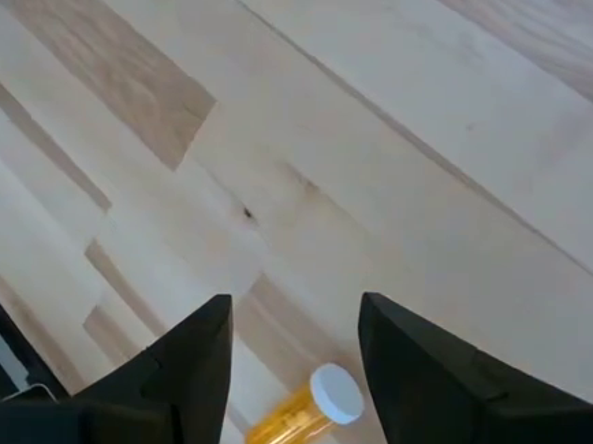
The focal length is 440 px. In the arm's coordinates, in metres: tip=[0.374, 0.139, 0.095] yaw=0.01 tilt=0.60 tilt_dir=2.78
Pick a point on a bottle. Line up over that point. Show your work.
Bottle: at (299, 415)
Spot straight below the gripper: (400, 251)
Error right in the picture ≈ -0.038 m
Error up in the picture ≈ -0.080 m
Picture right, in the arm's axes = (cos(yaw), sin(yaw)) = (cos(0.01), sin(0.01)) = (1.000, 0.010)
Picture up, in the arm's axes = (-sin(yaw), cos(yaw)) = (-0.010, 1.000)
Move = error right * picture right + error up * picture up = -0.038 * (1.000, 0.010) + (-0.080) * (-0.010, 1.000) = (-0.037, -0.080) m
New position = tip + move = (0.374, 0.139) + (-0.037, -0.080) = (0.337, 0.059) m
Length of the move = sqrt((-0.037)^2 + (-0.080)^2) = 0.088 m
Lined up before moving (within 0.02 m)? 0.088 >= 0.02, so no
